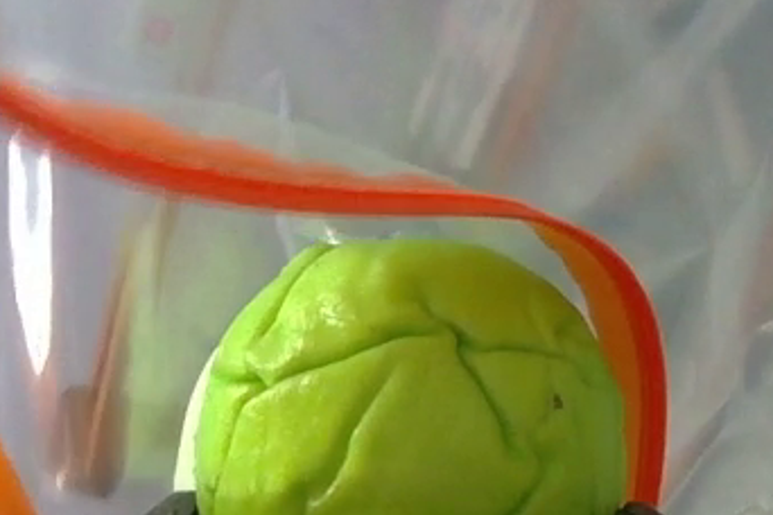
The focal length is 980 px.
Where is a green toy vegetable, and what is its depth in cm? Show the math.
Location: (405, 437)
Edges: (190, 463), (624, 463)
Size in pixels = 624 - 190 = 434 px
Real size: about 5.9 cm
Distance = focal length * real size / size in pixels = 980 * 5.9 / 434 = 13.3 cm
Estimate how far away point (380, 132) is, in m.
0.536
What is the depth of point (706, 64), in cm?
54.9
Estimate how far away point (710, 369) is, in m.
0.517
